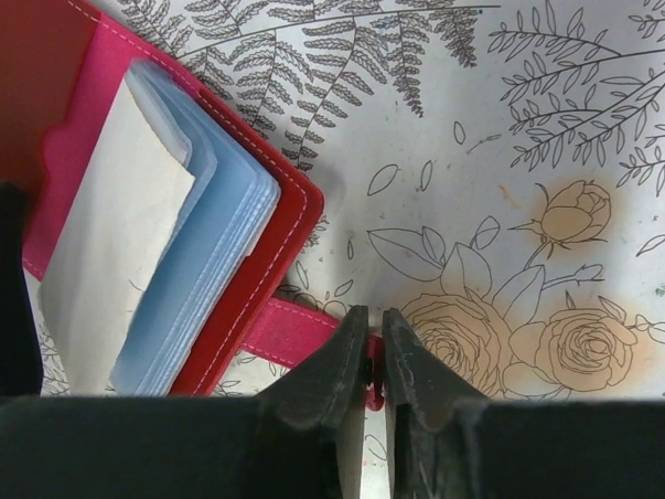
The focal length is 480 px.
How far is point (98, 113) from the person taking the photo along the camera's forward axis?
17.1 centimetres

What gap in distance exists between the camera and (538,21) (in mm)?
122

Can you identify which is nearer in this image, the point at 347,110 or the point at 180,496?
the point at 180,496

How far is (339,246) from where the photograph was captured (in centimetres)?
15.4

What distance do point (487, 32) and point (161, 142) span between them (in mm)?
98

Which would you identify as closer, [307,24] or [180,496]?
[180,496]

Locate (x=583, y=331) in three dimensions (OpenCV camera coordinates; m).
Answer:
(0.073, 0.024, 0.132)

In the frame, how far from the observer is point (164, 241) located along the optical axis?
0.479ft

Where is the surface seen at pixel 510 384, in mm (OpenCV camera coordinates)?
(55, 42, 142)

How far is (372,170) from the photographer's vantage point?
145 mm

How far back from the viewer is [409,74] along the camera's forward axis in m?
0.136

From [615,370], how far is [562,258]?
37mm

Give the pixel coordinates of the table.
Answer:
(624, 99)

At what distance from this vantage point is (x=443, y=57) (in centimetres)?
13.2

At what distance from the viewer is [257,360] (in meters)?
0.173

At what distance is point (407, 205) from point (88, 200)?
0.345 feet

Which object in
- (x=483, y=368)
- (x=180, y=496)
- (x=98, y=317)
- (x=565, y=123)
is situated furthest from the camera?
(x=98, y=317)

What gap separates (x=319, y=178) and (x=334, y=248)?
0.90 inches
